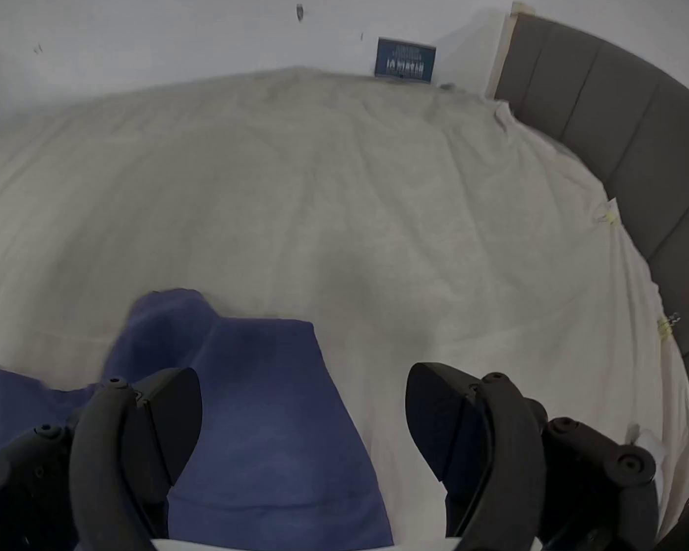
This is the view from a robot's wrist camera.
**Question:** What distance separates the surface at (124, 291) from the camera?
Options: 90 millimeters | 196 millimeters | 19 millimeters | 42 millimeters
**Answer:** 196 millimeters

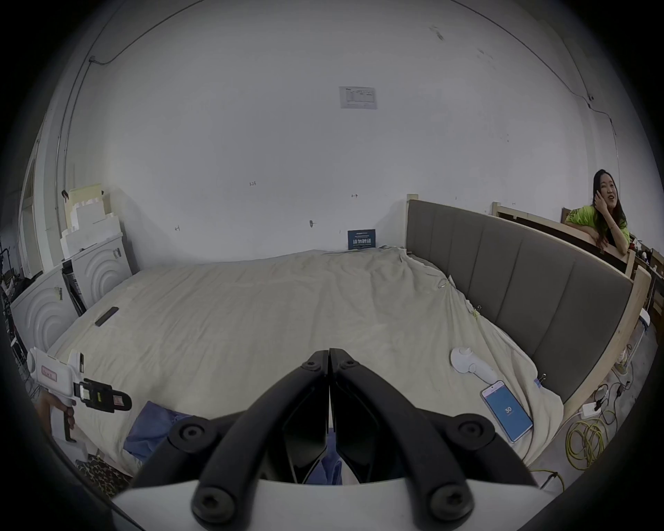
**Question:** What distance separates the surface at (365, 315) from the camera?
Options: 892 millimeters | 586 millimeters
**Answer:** 586 millimeters

